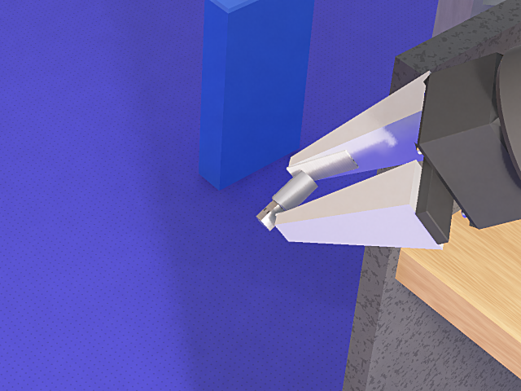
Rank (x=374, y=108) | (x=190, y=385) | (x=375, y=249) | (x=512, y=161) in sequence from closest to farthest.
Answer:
(x=512, y=161)
(x=374, y=108)
(x=375, y=249)
(x=190, y=385)

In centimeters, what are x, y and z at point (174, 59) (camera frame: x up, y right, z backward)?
(24.1, -15.2, -229.7)

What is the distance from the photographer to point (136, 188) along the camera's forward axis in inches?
80.38

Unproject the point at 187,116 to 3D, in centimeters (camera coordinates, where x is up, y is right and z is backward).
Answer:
(13.3, -12.2, -218.2)

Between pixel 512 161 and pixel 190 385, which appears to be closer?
pixel 512 161

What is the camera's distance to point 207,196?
2037 mm

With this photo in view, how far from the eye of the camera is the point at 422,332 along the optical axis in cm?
89.6

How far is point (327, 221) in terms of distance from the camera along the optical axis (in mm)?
596

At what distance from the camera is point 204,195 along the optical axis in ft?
6.693

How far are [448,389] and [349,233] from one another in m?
0.426

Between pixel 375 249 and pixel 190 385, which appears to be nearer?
pixel 375 249

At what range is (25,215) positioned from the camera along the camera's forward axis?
6.504ft

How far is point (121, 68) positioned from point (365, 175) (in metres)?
0.484

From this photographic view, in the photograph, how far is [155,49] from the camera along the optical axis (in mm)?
2315

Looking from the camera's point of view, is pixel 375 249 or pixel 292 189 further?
pixel 375 249

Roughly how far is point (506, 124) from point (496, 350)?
26.6cm

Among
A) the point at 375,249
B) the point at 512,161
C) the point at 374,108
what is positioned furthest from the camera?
the point at 375,249

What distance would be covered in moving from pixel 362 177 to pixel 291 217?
1489mm

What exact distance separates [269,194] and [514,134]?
1515 mm

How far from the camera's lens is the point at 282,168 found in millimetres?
2098

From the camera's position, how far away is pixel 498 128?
0.546 meters

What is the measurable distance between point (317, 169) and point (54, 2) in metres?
1.845

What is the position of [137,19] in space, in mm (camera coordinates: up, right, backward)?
(322, -224, -2380)
